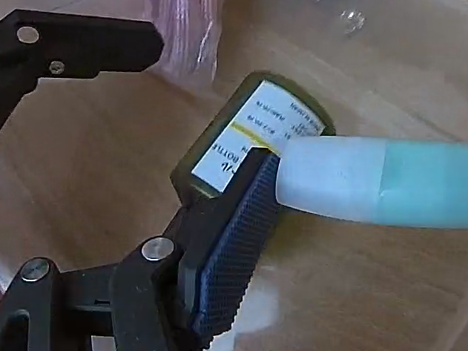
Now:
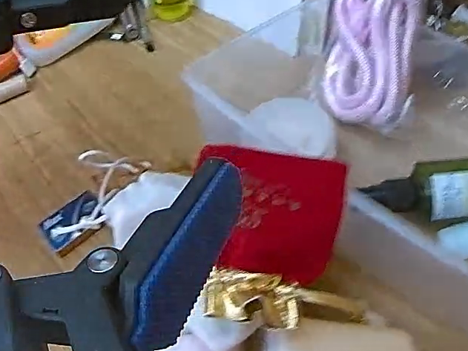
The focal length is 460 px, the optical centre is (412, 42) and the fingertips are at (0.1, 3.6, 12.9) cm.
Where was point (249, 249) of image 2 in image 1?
out of view
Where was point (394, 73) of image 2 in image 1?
out of view
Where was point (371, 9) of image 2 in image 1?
out of view
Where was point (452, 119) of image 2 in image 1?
[335, 49]
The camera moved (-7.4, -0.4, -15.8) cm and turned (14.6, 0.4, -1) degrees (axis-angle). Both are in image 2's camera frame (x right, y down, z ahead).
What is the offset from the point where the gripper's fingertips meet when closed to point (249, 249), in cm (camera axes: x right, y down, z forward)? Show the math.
Same point in image 1: out of view, so can't triangulate
Depth ≈ 16.5 cm
Right of the camera ≈ -6.7 cm
Down from the camera ≈ 8.4 cm
Offset = (right, down, depth) - fingertips = (-6.7, 8.4, 16.5) - (0.1, 3.6, 12.9) = (-6.8, 4.8, 3.6) cm
If I closed now, would that point be between the fingertips? no
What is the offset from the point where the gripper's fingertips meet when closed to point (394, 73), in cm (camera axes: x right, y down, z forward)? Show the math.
Same point in image 1: out of view, so can't triangulate
Depth ≈ 31.8 cm
Right of the camera = (x - centre x) × depth / focal length = (394 - 412) × 31.8 / 460 = -1.2 cm
Down from the camera = (y - centre y) × depth / focal length = (73 - 42) × 31.8 / 460 = 2.1 cm
Offset = (right, down, depth) - fingertips = (-1.2, 2.1, 31.8) - (0.1, 3.6, 12.9) = (-1.3, -1.5, 18.9) cm
If I closed now, would that point be between the fingertips? no
